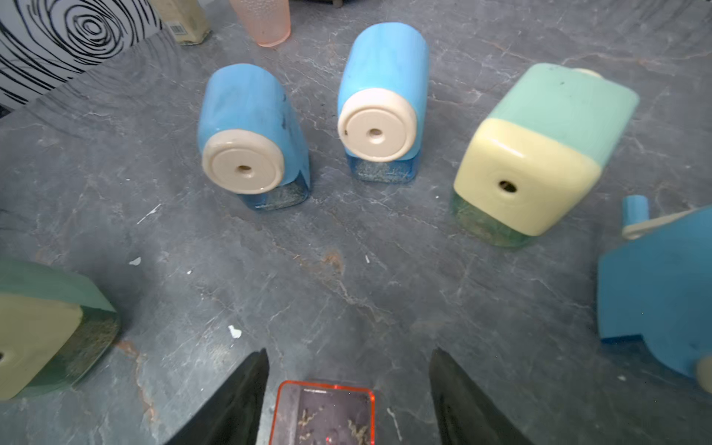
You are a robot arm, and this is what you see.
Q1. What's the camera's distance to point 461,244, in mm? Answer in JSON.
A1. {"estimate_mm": 176}

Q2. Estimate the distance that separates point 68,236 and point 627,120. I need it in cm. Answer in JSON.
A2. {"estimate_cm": 42.1}

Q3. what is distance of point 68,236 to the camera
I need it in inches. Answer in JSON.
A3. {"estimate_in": 9.4}

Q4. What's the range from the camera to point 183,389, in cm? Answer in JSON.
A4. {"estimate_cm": 16.4}

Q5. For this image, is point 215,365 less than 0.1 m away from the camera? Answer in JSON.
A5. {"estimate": false}

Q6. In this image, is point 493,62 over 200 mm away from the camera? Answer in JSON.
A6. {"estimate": true}

